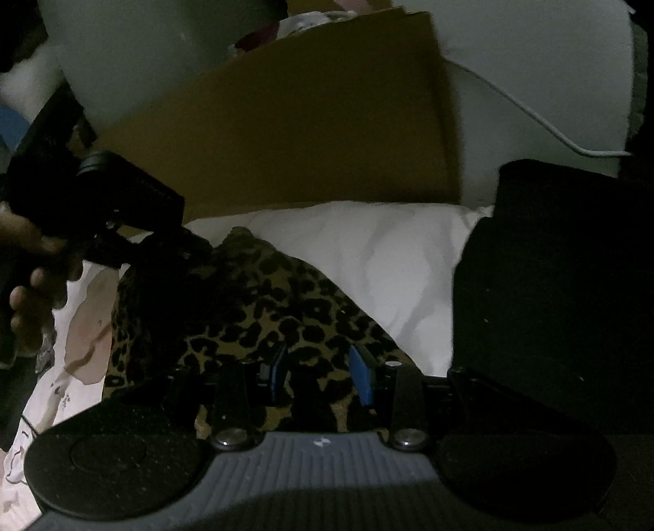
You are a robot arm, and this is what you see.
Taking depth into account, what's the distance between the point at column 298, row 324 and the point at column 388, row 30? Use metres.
0.241 m
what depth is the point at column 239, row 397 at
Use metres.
0.074 m
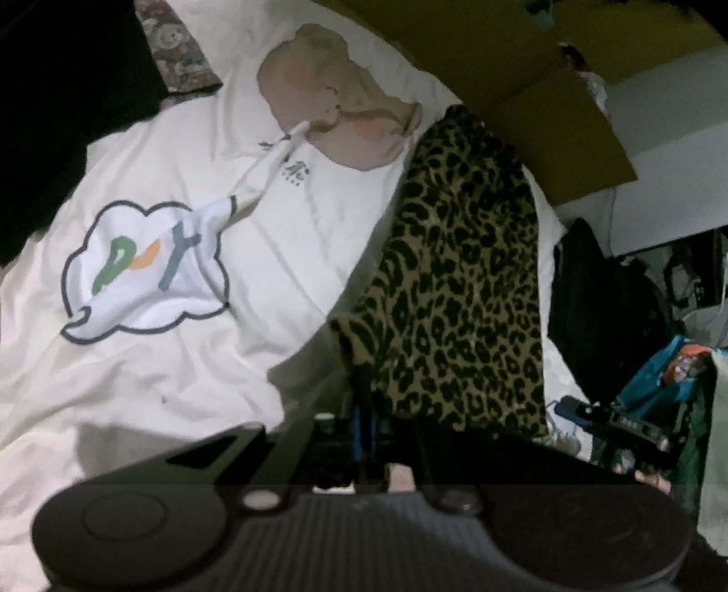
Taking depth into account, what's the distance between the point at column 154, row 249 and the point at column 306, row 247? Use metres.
0.117 m
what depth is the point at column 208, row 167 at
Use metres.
0.218 m
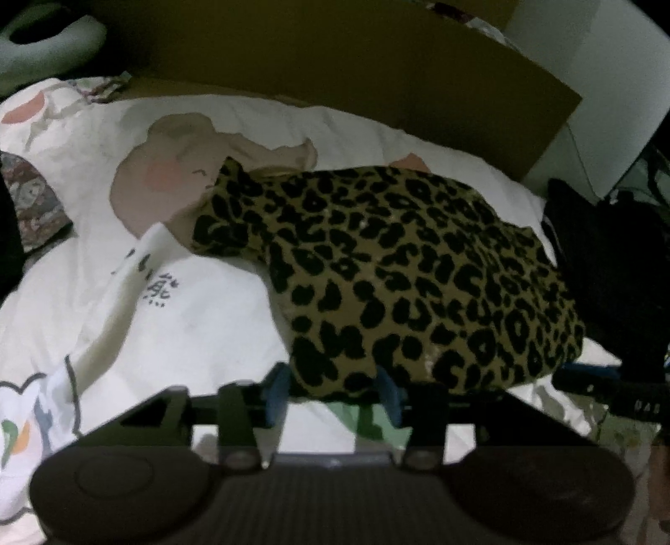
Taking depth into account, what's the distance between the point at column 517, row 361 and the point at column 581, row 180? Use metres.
0.433 m
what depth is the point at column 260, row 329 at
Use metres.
0.196 m
